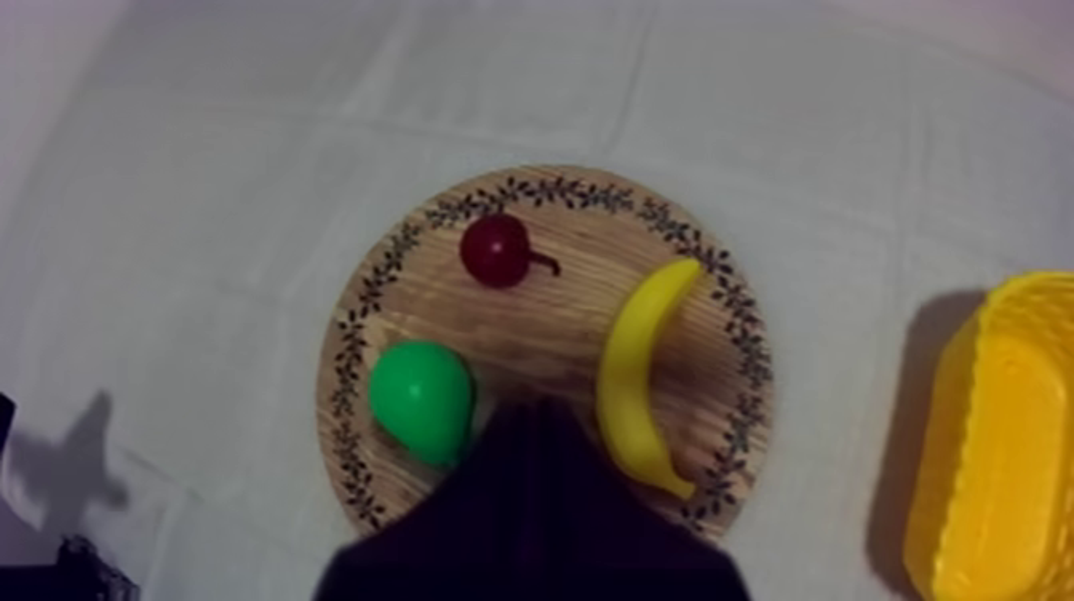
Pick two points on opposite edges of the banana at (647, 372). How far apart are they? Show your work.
True size ≈ 12.5 cm
Opposite edges: (644, 483), (650, 276)
Apparent size = √((650 − 644)² + (483 − 276)²) = 207 px
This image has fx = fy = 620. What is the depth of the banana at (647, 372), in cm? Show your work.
Depth = focal length × true size / apparent size = 620 × 12.5 / 207 = 37.4 cm
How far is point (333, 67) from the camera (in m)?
0.501
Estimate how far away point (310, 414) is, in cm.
41.9
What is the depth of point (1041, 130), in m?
0.403
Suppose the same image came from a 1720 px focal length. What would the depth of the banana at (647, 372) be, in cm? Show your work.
Depth = focal length × true size / apparent size = 1720 × 12.5 / 207 = 103.9 cm
